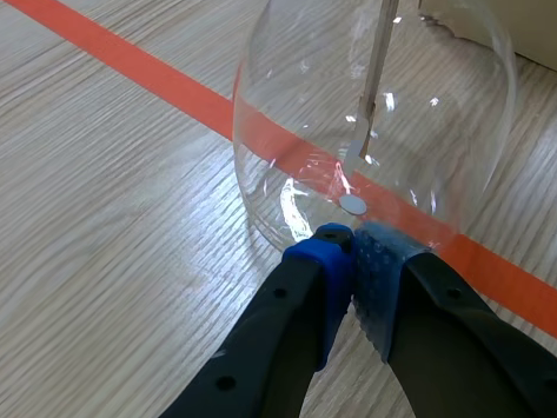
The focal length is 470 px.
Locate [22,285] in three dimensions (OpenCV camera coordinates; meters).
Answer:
(-0.096, 0.029, 0.181)

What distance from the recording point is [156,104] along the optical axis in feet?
0.77

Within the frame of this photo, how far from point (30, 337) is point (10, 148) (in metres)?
0.10

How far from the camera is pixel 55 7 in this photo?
28.2 centimetres

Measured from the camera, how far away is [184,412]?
0.206ft

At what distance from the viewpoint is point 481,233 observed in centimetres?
19.0

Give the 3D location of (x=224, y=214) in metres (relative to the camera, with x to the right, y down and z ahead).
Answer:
(-0.022, 0.003, 0.197)

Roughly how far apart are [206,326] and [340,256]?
7.7 cm

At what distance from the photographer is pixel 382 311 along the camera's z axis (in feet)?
0.36

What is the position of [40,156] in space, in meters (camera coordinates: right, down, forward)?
(-0.106, -0.024, 0.217)

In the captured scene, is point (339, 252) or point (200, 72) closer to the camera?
point (339, 252)

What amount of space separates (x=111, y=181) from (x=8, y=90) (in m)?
0.09

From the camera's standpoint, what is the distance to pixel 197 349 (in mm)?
165

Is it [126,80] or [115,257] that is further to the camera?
[126,80]

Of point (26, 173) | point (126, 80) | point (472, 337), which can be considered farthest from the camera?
point (126, 80)

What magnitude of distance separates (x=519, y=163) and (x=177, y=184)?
15.9 centimetres

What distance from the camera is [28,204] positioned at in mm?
202

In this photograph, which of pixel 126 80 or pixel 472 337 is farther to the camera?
pixel 126 80

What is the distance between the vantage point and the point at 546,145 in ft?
0.71

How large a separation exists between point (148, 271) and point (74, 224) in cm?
4.0

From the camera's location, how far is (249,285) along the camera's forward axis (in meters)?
0.18

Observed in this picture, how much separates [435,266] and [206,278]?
4.11 inches

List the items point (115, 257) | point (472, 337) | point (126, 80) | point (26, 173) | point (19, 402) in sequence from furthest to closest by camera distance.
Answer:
point (126, 80), point (26, 173), point (115, 257), point (19, 402), point (472, 337)
